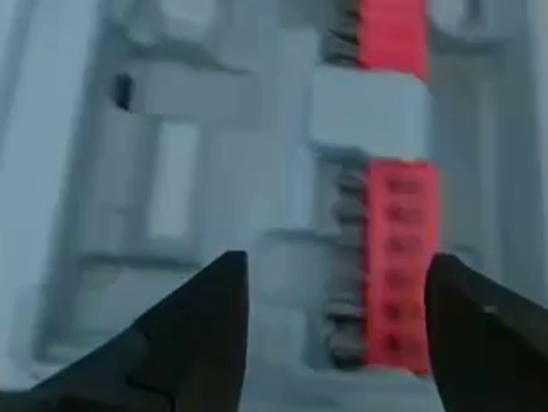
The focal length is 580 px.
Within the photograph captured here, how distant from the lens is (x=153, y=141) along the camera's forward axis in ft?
0.459

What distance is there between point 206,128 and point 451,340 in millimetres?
80

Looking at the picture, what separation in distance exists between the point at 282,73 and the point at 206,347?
94mm

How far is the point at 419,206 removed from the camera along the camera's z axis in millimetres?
138

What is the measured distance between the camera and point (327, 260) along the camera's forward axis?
137 millimetres

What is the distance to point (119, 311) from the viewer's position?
0.423ft

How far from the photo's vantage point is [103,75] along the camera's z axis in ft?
0.469

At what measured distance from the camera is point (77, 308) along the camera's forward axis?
12.8 cm

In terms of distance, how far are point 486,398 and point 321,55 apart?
0.320 ft

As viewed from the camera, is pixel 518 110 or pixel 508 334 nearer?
pixel 508 334

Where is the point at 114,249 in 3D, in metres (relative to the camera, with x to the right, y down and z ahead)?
(-0.036, 0.010, 0.131)

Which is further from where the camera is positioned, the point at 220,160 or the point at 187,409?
the point at 220,160

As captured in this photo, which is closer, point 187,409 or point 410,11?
point 187,409

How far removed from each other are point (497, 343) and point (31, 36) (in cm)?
12.7

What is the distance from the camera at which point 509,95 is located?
15.7cm

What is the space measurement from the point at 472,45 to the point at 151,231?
0.101m

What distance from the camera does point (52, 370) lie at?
4.53 inches

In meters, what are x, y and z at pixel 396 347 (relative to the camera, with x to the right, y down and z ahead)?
(0.028, 0.032, 0.130)

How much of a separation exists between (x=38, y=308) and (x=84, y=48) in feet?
0.208

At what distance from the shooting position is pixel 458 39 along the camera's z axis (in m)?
0.156

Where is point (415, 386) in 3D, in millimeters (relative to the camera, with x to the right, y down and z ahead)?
(31, 39, 126)
